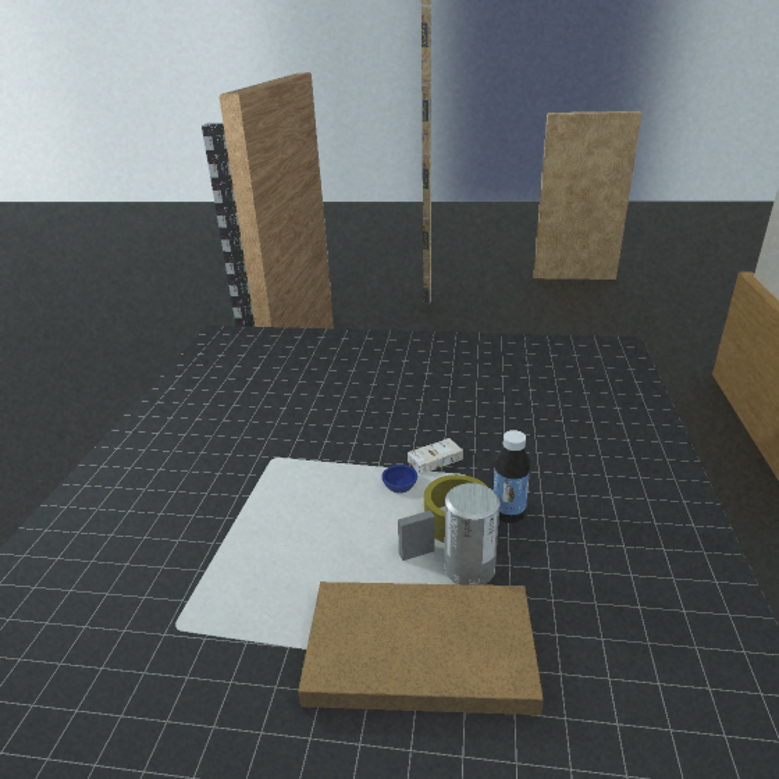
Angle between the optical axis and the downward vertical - 60 deg
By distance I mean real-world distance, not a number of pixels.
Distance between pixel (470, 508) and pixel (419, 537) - 11.6 cm
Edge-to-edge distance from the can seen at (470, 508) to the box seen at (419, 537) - 2.3 cm
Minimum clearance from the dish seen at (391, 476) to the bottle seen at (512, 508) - 12.0 cm
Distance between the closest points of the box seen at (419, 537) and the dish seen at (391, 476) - 11.0 cm
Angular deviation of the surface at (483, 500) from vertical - 90 deg
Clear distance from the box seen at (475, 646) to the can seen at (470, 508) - 1.6 cm
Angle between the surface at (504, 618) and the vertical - 90 deg
